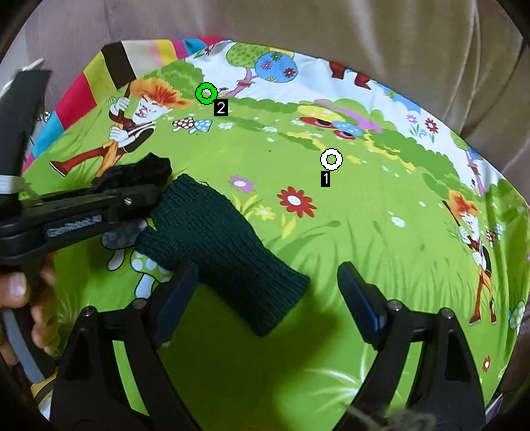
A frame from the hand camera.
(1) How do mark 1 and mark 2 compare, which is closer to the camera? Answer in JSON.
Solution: {"result": "mark 1"}
